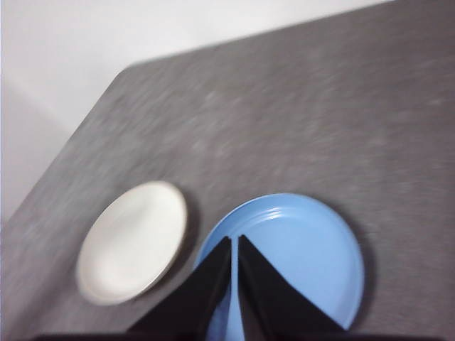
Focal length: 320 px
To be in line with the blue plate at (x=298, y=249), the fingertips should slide 8 cm to the right.
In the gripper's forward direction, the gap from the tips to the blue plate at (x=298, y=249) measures 22 cm.
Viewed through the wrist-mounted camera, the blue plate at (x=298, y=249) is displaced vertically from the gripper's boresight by 15 cm down.
